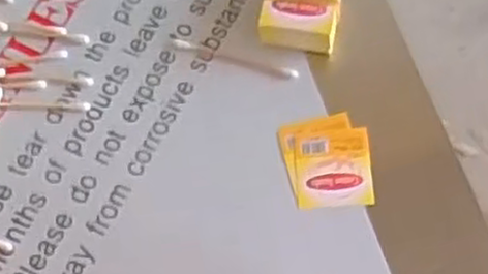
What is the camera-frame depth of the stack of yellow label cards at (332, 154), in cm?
41.1
